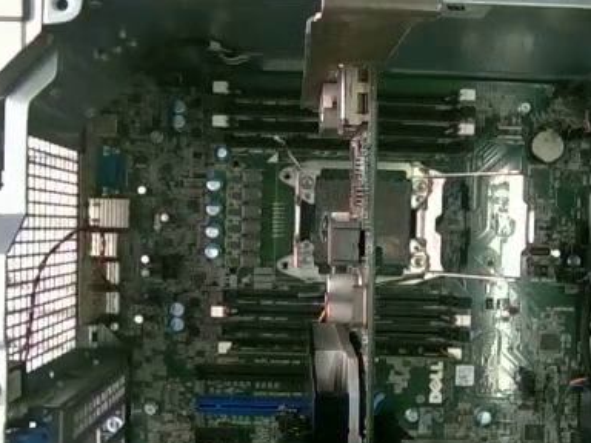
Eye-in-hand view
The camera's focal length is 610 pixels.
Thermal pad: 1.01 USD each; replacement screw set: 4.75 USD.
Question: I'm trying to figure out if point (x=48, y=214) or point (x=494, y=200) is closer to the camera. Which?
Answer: Point (x=48, y=214).

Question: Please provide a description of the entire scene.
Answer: The photo looks into an open computer case containing a large green circuit board with memory slots, connectors and many small components. A metal-framed square area sits near the middle, and a narrow upright object crosses the view in front of it. A perforated metal panel is visible on the left side.

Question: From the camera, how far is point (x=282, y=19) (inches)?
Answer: Approximately 10.6 inches.

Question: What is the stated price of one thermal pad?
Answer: The stated price of one thermal pad is 1.01 USD.

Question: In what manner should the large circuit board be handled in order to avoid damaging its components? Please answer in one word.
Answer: Gently

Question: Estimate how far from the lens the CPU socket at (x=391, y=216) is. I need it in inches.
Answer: Approximately 14.7 inches.

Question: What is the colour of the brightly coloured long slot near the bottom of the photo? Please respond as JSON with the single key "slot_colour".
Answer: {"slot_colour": "blue"}

